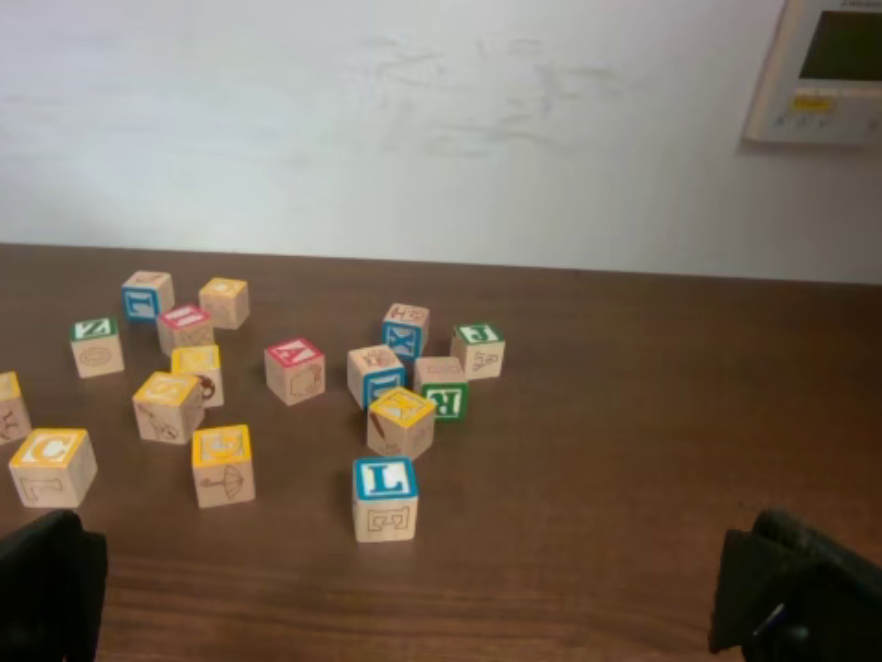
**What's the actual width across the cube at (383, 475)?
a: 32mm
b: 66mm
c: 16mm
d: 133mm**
a

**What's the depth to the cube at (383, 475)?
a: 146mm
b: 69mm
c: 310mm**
c

